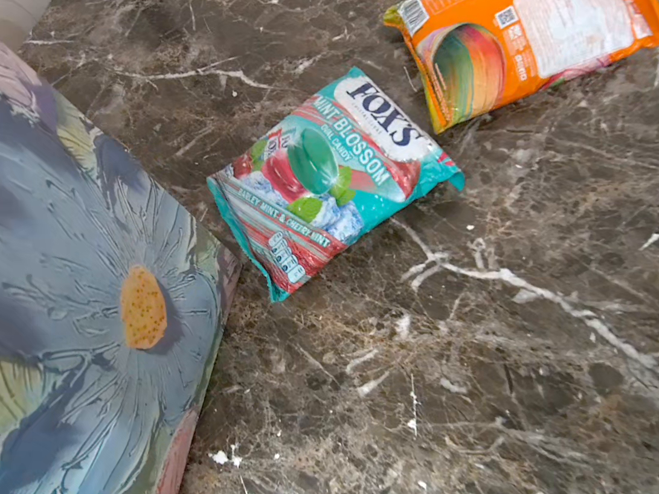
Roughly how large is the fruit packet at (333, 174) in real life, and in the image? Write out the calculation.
Actual span ≈ 14.5 cm
Edges: (235, 235), (415, 124)
Apparent span = sqrt((415 - 235)^2 + (235 - 124)^2) = 211 px
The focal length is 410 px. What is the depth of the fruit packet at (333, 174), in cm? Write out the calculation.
Depth = focal length * actual span / apparent span = 410 * 14.5 / 211 = 28.2 cm
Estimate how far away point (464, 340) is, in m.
0.250
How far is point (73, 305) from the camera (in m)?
0.148
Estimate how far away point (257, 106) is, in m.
0.364
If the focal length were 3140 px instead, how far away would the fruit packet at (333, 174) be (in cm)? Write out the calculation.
Depth = focal length * actual span / apparent span = 3140 * 14.5 / 211 = 215.8 cm
